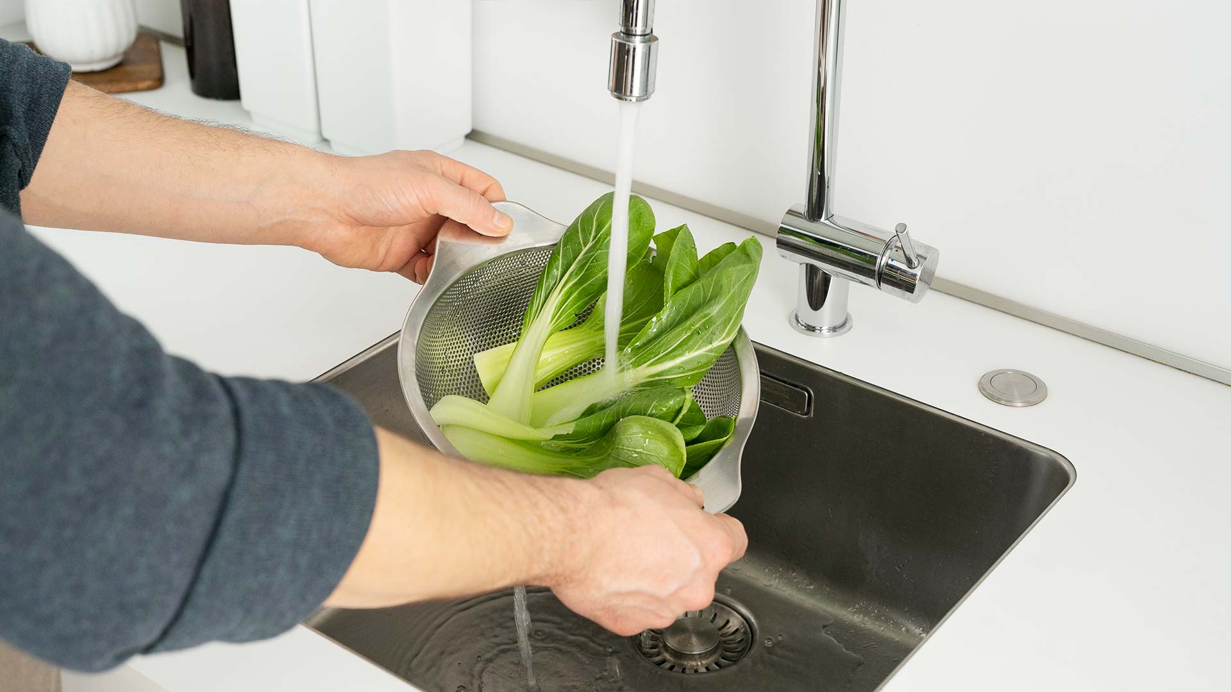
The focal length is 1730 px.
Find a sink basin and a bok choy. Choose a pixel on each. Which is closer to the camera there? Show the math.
Sink basin: at (805, 571), depth ~ 115.7 cm
Bok choy: at (647, 345), depth ~ 103.0 cm
Comparison: 103.0 < 115.7
Closer to the camera: bok choy
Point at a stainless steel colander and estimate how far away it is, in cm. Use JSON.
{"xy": [494, 318], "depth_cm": 109.8}
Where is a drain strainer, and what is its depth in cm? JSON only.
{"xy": [698, 641], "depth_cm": 110.8}
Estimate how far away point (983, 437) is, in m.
1.056
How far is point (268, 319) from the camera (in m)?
1.132
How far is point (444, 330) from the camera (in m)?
1.061
